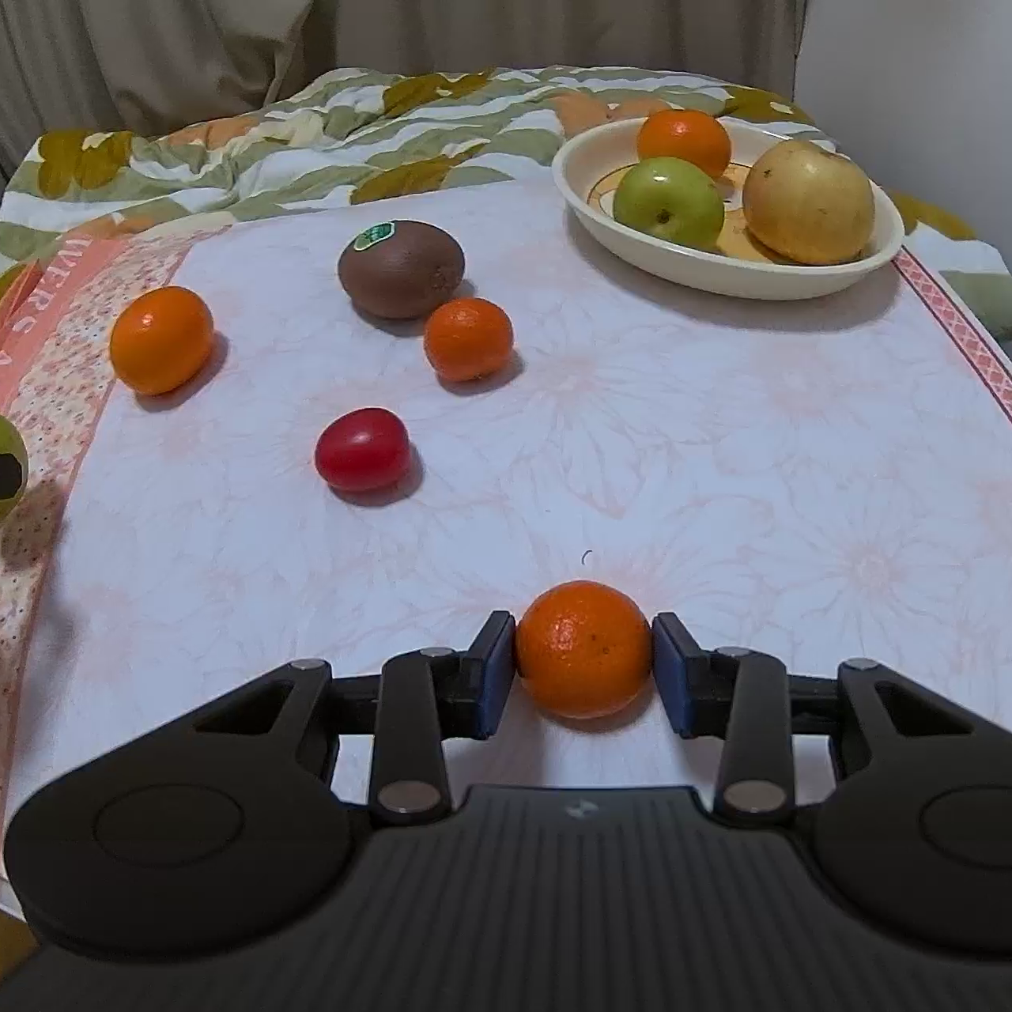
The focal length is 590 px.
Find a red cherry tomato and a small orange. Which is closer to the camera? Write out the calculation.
Red cherry tomato: at (363, 451), depth ≈ 19.0 cm
Small orange: at (582, 640), depth ≈ 12.9 cm
Compare the depths: 12.9 < 19.0
Closer to the camera: small orange
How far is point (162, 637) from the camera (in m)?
0.17
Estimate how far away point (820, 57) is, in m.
0.96
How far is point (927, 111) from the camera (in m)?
0.72
